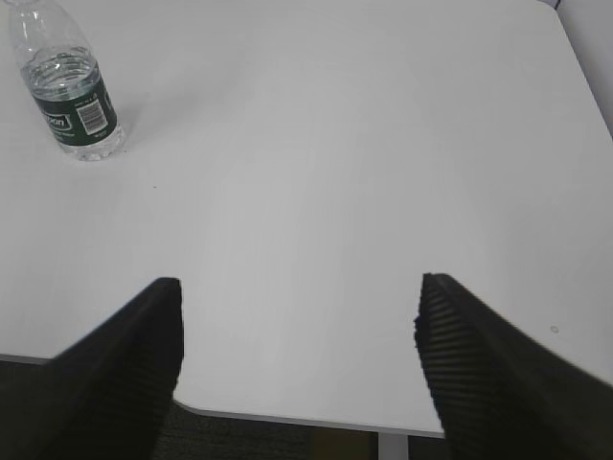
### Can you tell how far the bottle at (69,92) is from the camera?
37.7 centimetres

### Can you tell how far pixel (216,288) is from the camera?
37.4 centimetres

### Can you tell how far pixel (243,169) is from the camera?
44.7 centimetres

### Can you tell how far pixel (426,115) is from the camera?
50.7 centimetres

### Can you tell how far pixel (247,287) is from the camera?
37.6 centimetres

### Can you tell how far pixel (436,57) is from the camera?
56.5 centimetres

